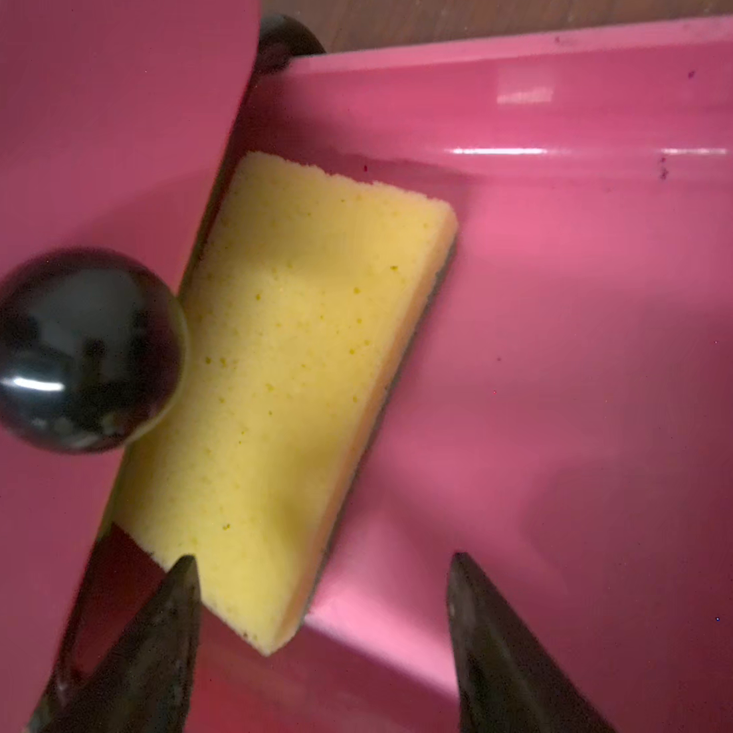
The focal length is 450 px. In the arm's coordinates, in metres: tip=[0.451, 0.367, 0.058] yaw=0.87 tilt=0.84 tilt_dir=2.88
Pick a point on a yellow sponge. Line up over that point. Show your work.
Yellow sponge: at (296, 383)
Going straight down, the gripper lands at: (387, 549)
Offset right in the picture ≈ -0.016 m
Offset up in the picture ≈ 0.042 m
Picture right, in the arm's axes = (cos(yaw), sin(yaw)) = (cos(0.87), sin(0.87)) = (0.645, 0.764)
Picture up, in the arm's axes = (-sin(yaw), cos(yaw)) = (-0.764, 0.645)
Move = offset right · picture right + offset up · picture up = -0.016 · (0.645, 0.764) + 0.042 · (-0.764, 0.645) = (-0.042, 0.015) m
Target = tip + move = (0.451, 0.367) + (-0.042, 0.015) = (0.409, 0.382) m
Distance to move = √((-0.042)² + 0.015²) = 0.045 m
Lined up before the move (within 0.02 m)? 0.045 ≥ 0.02, so no
